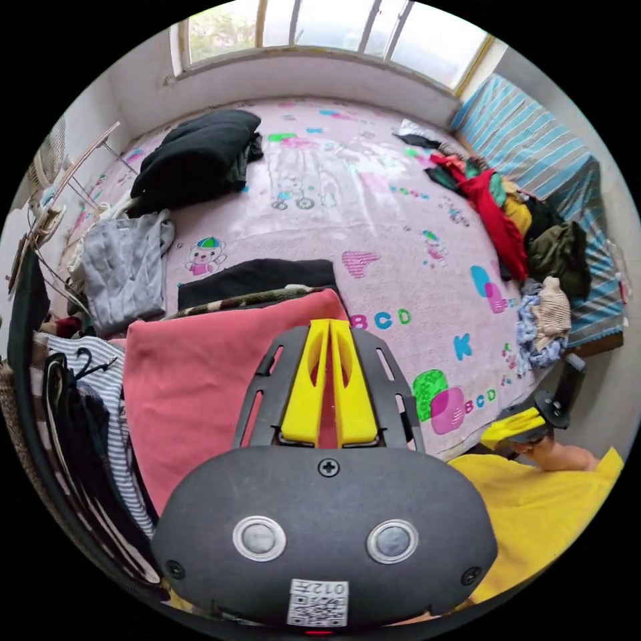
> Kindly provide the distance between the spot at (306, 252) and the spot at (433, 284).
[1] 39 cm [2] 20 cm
1
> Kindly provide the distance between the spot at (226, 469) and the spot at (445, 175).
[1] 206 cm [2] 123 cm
2
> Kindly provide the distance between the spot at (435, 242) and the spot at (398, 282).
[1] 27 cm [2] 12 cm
1
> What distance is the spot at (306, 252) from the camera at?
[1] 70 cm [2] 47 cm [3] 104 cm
2
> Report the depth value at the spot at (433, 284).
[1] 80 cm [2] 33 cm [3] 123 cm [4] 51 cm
4
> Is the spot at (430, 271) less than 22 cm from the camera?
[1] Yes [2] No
2
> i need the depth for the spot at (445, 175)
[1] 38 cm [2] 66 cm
2
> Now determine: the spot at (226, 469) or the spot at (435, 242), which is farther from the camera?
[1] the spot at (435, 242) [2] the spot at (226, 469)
1
